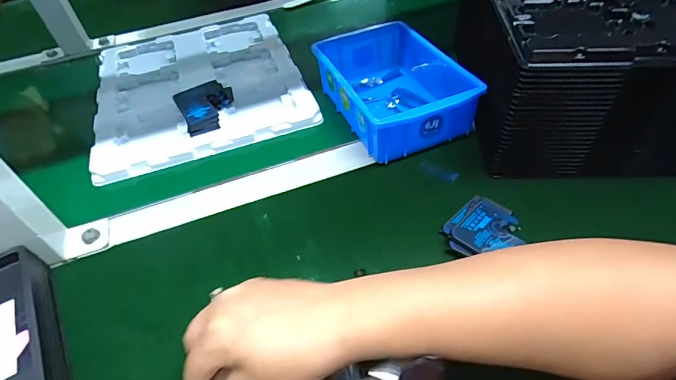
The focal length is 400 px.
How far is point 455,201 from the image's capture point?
1.322 feet

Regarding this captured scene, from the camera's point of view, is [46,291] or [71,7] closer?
[46,291]

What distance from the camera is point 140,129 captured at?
533mm

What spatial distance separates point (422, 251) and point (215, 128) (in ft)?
0.976

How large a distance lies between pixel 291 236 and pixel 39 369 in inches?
8.39

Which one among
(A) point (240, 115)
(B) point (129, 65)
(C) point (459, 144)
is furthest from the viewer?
(B) point (129, 65)

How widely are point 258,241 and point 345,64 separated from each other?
0.945 ft

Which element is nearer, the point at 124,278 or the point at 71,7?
the point at 124,278

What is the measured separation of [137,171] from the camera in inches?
18.68

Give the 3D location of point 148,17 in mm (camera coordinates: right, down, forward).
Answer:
(-350, -319, 748)

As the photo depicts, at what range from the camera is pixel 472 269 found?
23.9 centimetres

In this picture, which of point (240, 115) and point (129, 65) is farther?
point (129, 65)

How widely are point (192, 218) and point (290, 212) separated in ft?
0.343

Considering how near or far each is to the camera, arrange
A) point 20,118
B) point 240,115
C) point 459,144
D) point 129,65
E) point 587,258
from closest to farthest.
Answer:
point 587,258, point 459,144, point 240,115, point 129,65, point 20,118

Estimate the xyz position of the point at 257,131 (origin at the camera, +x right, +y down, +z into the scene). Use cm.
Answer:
(-9.9, -7.2, 49.6)

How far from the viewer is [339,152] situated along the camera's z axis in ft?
1.547

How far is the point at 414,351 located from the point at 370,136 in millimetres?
257

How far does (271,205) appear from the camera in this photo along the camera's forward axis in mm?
424

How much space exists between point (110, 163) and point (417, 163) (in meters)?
0.357

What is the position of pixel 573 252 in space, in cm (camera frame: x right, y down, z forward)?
(13.7, 3.7, 23.7)

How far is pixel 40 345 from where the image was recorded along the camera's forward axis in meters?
0.299

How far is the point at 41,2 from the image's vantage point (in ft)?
2.127

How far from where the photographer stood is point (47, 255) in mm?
376
